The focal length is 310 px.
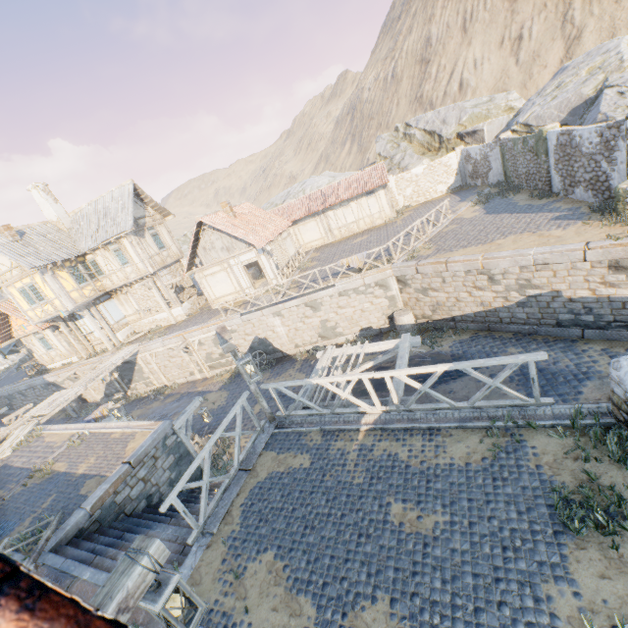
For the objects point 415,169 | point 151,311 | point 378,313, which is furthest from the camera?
point 415,169

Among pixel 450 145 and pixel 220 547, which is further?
pixel 450 145

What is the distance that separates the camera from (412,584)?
4.15 m

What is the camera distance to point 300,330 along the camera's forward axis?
18.2 meters

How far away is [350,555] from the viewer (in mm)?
4742

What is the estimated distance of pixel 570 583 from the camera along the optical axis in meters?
3.60

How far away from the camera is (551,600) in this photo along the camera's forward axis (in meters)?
3.54

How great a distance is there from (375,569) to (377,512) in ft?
2.66

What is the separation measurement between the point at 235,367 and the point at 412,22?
77459mm

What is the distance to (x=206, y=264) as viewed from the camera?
21.3m

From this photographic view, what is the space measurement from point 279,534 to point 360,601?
5.86ft

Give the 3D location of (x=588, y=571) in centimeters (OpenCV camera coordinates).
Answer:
(317, 297, 362)

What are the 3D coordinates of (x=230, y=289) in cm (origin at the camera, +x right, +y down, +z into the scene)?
(-587, -168, 2195)

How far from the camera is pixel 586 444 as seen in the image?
191 inches

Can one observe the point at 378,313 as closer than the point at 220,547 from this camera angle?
No

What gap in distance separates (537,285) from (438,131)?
24044mm

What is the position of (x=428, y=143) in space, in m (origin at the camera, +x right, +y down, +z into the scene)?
(11.04, -16.44, 30.31)

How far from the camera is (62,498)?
905 cm

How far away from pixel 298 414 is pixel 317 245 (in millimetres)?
22678

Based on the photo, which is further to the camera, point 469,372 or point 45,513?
point 45,513

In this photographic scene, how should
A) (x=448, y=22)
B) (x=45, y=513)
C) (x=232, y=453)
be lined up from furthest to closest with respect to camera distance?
(x=448, y=22) > (x=232, y=453) > (x=45, y=513)

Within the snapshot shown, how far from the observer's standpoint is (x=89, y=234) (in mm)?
21891

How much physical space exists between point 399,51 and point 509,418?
79365 millimetres
